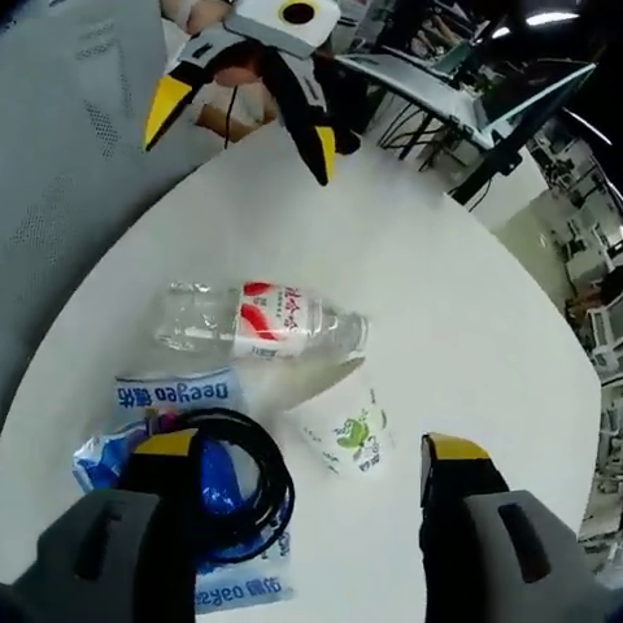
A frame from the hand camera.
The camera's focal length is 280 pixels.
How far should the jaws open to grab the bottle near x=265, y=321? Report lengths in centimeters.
~5.1 centimeters
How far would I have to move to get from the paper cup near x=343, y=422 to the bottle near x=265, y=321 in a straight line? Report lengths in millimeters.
~83 millimeters
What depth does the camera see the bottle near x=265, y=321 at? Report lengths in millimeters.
~179 millimeters
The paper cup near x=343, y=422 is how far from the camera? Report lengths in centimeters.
~16.5 centimeters
